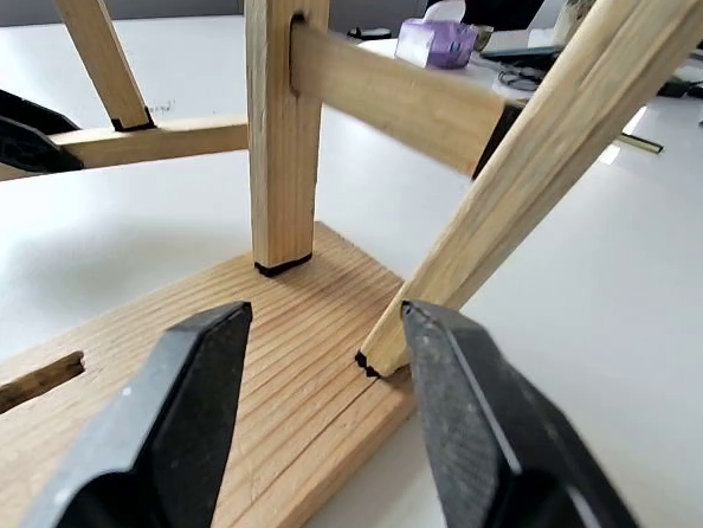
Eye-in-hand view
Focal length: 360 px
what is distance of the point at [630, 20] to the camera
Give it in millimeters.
83mm
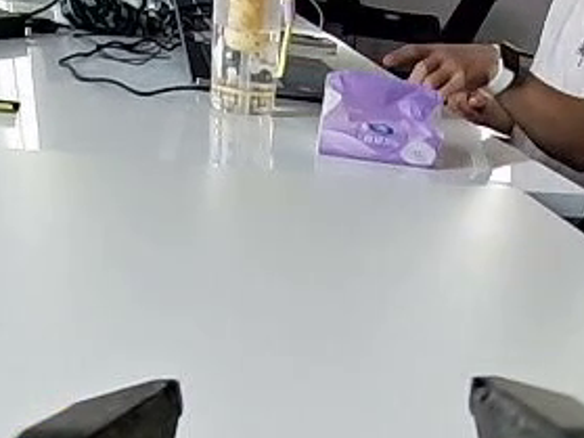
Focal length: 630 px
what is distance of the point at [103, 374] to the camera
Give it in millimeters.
257mm
